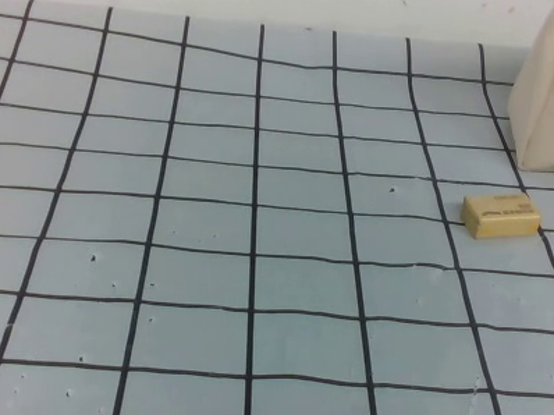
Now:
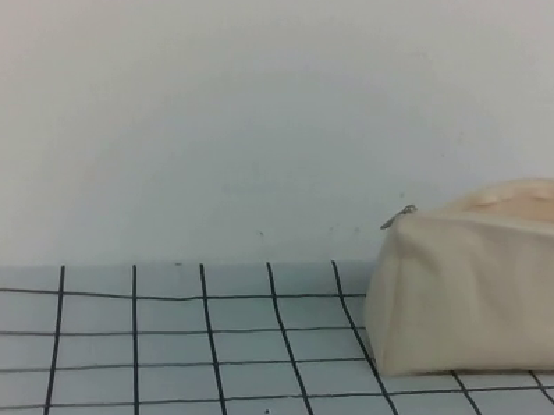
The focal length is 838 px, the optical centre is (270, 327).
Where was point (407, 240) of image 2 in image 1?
out of view
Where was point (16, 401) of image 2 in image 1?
[134, 149]
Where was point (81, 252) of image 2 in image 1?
[208, 5]
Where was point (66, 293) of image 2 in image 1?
[189, 45]
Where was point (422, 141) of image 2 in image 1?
out of view
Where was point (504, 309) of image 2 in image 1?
out of view
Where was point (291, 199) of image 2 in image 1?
out of view
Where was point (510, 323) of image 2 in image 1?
out of view
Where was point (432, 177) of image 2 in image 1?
out of view
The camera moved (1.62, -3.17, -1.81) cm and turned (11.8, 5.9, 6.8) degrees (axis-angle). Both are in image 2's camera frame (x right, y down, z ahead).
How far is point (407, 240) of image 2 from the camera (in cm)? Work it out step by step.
Same point in image 1: out of view, so can't triangulate
Depth by eye: about 47.7 cm
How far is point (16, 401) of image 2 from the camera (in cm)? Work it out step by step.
Same point in image 1: (134, 149)
Lens distortion: small
Without the rotation = (134, 149) rotated by (-11.8, -5.9, -6.8) degrees = (37, 344)
Shift in y = 344 - 401 = -57 px
Pixels from centre = 344 - 327 = 17 px
Depth = (focal length * move down - pixels from centre * move ahead) / shift = (838 * (-3.17) - 17 * (-1.81)) / (-57) = (-2656.46 - (-30.77)) / (-57) = -2625.69 / (-57) = 46.1 cm
